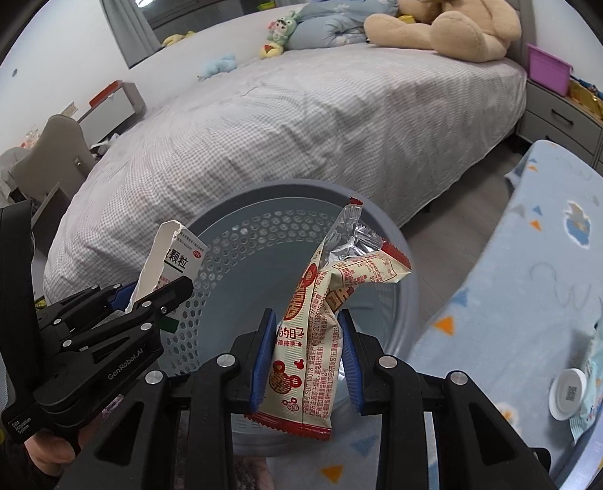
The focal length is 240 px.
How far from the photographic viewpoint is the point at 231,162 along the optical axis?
0.32 metres

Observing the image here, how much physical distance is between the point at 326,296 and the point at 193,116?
56.0cm

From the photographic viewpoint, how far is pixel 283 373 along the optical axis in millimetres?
96

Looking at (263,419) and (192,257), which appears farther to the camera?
(192,257)

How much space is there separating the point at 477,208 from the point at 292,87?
2.492ft

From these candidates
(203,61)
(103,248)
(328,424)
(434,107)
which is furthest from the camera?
(203,61)

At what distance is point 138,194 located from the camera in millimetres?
296

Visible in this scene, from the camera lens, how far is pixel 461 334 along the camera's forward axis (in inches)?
5.57

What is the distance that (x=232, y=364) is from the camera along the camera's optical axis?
0.240 ft

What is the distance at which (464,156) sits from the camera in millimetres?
587

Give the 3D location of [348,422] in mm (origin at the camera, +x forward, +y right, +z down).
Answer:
(111, 27, 103)

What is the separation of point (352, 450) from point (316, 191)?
0.766 feet

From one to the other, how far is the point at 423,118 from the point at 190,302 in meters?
0.56

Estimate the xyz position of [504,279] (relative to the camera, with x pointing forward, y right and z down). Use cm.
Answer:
(15.3, 17.6, 2.7)

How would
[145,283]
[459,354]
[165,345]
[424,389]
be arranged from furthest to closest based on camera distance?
[165,345] → [145,283] → [459,354] → [424,389]

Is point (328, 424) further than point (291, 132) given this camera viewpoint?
No

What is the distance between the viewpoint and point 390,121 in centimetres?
39.8

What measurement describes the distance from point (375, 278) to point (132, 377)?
131 mm

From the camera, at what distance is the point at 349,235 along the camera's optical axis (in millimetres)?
125

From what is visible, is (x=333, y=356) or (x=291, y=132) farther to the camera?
(x=291, y=132)

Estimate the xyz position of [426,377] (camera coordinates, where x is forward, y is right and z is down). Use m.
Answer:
(0.068, 0.045, 0.047)

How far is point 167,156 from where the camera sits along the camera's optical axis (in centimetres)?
34.1

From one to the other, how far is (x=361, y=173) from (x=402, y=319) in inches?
13.49
